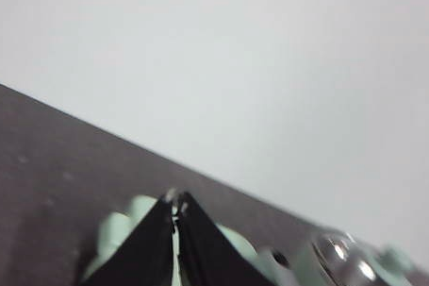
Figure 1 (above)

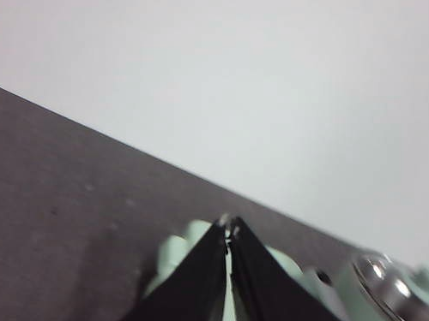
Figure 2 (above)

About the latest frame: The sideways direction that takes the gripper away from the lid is left.
